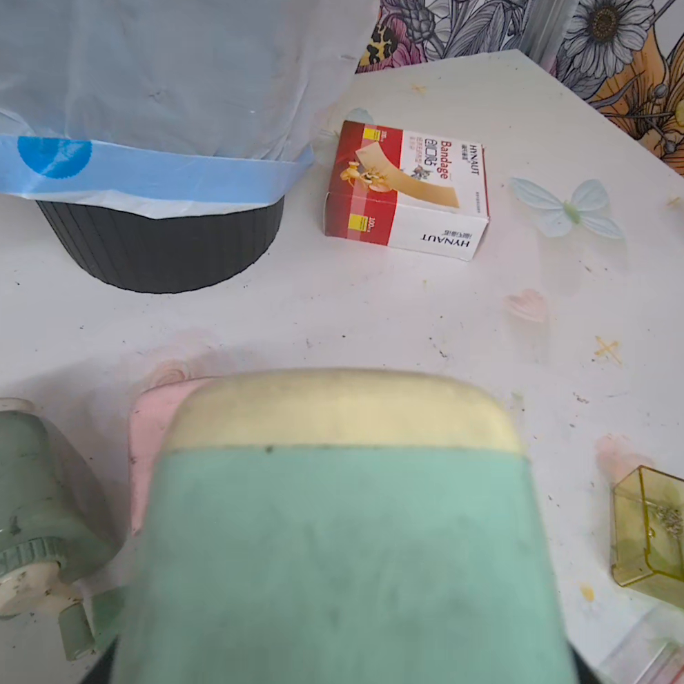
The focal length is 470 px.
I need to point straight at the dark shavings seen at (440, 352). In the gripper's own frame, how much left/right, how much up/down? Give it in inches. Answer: right: 3 in; down: 4 in
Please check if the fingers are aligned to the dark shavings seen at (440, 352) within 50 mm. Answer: nope
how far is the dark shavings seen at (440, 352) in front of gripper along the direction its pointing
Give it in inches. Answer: ~9 in
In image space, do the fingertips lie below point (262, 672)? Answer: nope
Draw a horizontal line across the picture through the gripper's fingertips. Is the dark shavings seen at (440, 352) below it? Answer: nope
